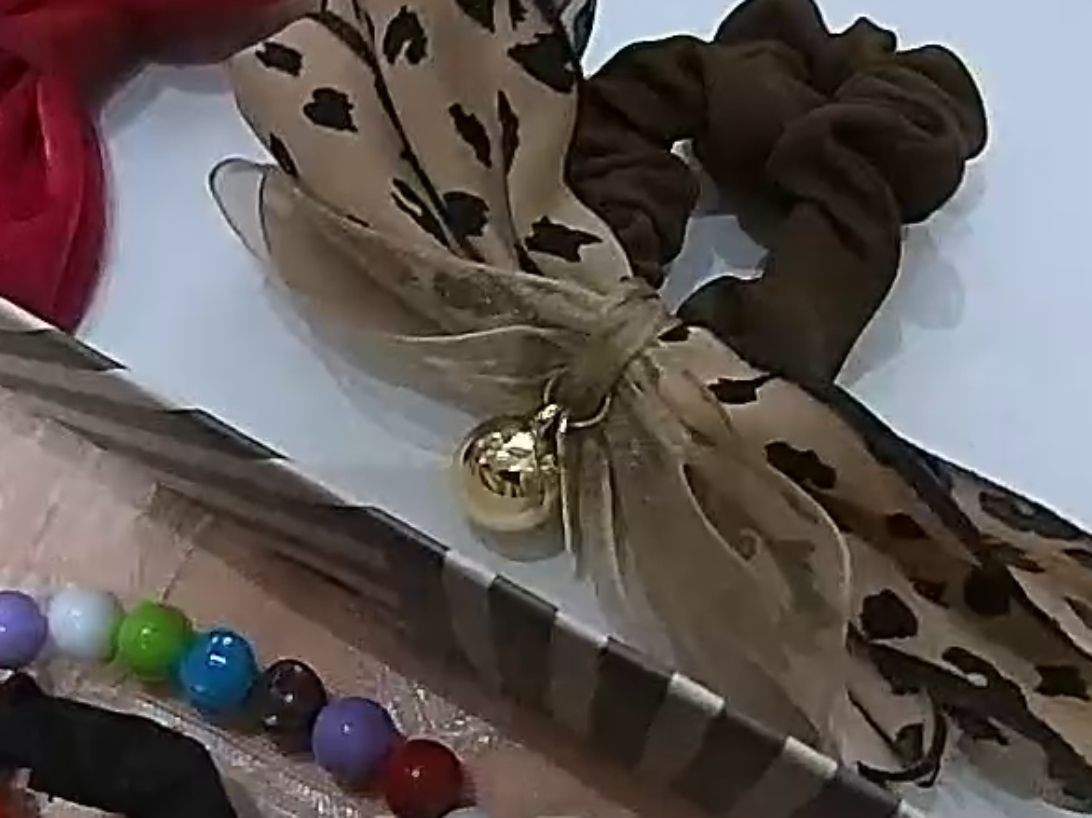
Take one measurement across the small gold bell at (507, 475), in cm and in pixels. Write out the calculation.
True size ≈ 1.4 cm
Edge pixels: (504, 417), (511, 539)
Size in the image = √((511 − 504)² + (539 − 417)²) = 122 px
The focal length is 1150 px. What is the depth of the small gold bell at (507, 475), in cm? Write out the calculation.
Distance from the camera = focal length × true size ÷ size in the image = 1150 × 1.4 ÷ 122 = 13.2 cm
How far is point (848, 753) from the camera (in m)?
0.111
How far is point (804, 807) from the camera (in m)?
0.097
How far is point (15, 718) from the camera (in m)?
0.124
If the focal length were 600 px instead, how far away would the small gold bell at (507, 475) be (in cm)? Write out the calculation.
Distance from the camera = focal length × true size ÷ size in the image = 600 × 1.4 ÷ 122 = 6.9 cm
